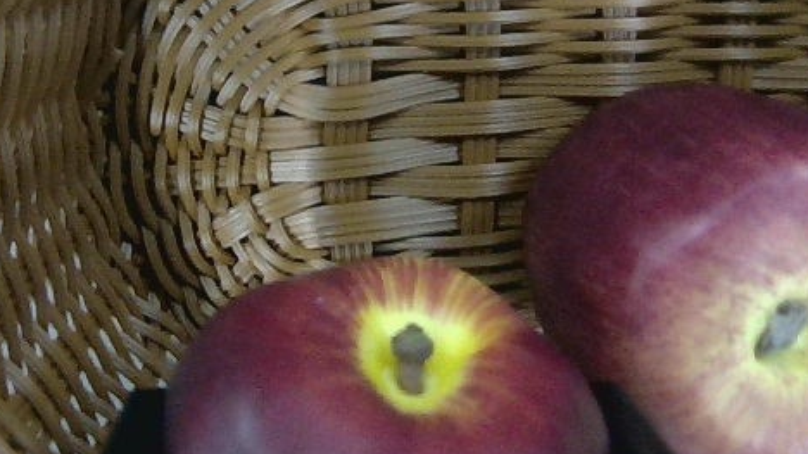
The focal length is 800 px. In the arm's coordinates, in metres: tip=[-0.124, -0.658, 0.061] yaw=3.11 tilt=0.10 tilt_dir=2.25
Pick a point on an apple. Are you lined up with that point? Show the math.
Apple: at (373, 399)
Spot straight below the gripper: (343, 311)
Gap right in the image ≈ -0.004 m
Gap up in the image ≈ 0.023 m, after correcting for the viewing angle (in raw pixels, the point is below the landing spot)
Image right, in the arm's axes = (cos(yaw), sin(yaw)) = (cos(3.11), sin(3.11)) = (-1.000, 0.032)
Image up, in the arm's axes = (-sin(yaw), cos(yaw)) = (-0.032, -1.000)
Move = gap right · image right + gap up · image up = -0.004 · (-1.000, 0.032) + 0.023 · (-0.032, -1.000) = (0.003, -0.023) m
Target = tip + move = (-0.124, -0.658) + (0.003, -0.023) = (-0.121, -0.681) m
Length of the move = √(0.003² + (-0.023)²) = 0.023 m
Lined up (within 0.02 m)? 0.023 ≥ 0.02, so no
